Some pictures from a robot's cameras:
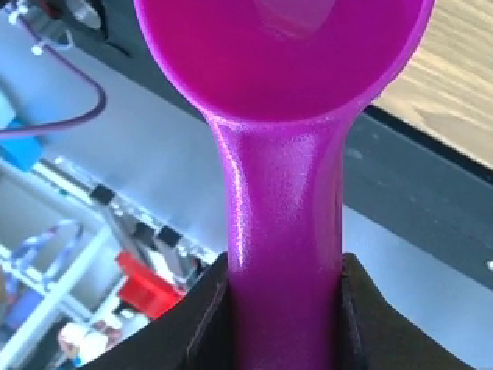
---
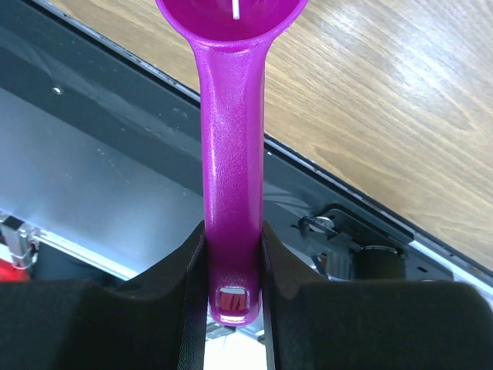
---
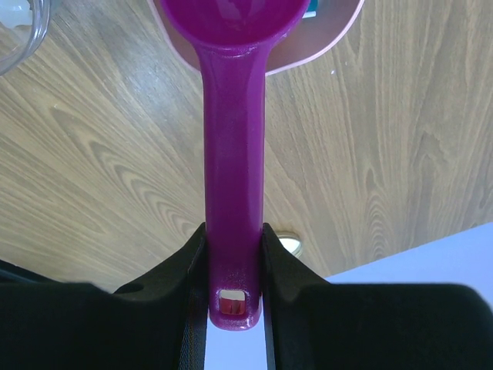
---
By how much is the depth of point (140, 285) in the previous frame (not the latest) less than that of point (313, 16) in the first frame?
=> 4.3 cm
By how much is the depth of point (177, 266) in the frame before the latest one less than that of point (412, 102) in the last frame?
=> 17.7 cm
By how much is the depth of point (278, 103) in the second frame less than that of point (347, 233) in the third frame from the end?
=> 24.4 cm
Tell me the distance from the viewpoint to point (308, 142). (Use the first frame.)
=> roughly 11.2 cm
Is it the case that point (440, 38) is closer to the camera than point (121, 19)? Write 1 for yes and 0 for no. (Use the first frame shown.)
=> 1
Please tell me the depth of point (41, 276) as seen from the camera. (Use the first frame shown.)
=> roughly 217.6 cm
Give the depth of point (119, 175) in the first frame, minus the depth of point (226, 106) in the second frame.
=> 71.5 cm
